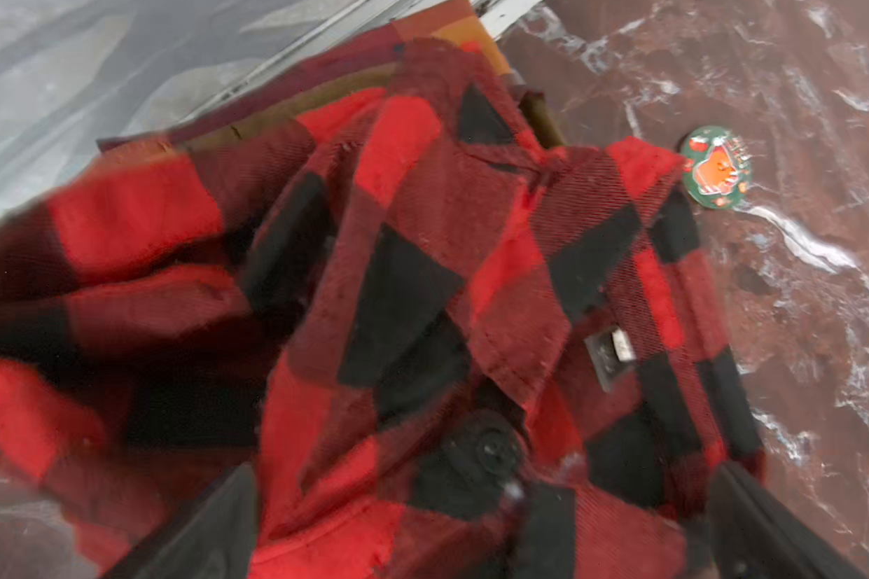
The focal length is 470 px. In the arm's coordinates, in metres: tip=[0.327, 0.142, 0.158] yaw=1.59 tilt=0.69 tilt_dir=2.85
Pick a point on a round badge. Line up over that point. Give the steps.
Round badge: at (717, 171)
Where the gripper would land: (406, 390)
Gap right in the image ≈ 0.185 m
Gap up in the image ≈ 0.113 m
Image right, in the arm's axes = (cos(yaw), sin(yaw)) = (cos(1.59), sin(1.59)) = (-0.019, 1.000)
Image up, in the arm's axes = (-sin(yaw), cos(yaw)) = (-1.000, -0.019)
Move = gap right × image right + gap up × image up = 0.185 × (-0.019, 1.000) + 0.113 × (-1.000, -0.019) = (-0.117, 0.183) m
Goal = tip + move = (0.327, 0.142) + (-0.117, 0.183) = (0.210, 0.325) m
Distance to move = √((-0.117)² + 0.183²) = 0.217 m
Already lined up (within 0.02 m)? 0.217 ≥ 0.02, so no
